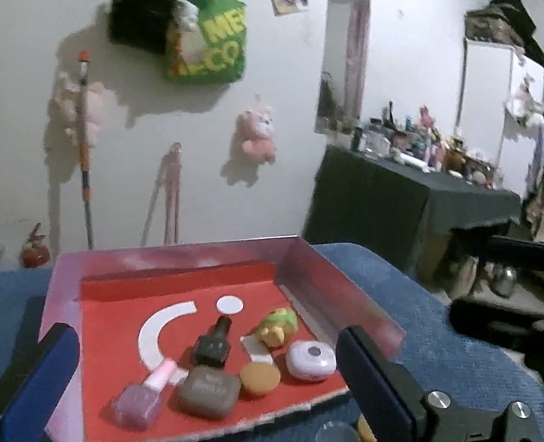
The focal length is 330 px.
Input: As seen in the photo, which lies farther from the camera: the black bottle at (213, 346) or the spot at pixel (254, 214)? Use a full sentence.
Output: Of the black bottle at (213, 346) and the spot at pixel (254, 214), the one with the larger depth is the spot at pixel (254, 214).
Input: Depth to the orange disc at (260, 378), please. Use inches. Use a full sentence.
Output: Along the camera's viewing axis, the orange disc at (260, 378) is 10.9 in out.
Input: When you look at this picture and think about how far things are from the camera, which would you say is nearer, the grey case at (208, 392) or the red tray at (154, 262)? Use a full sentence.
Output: Of the grey case at (208, 392) and the red tray at (154, 262), the shallower in depth is the grey case.
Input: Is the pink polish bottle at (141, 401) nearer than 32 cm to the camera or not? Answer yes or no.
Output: yes
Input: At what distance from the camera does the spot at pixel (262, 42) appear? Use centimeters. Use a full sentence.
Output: The spot at pixel (262, 42) lies at roughly 133.9 cm from the camera.
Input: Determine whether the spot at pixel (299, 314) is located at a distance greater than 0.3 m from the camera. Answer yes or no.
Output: yes
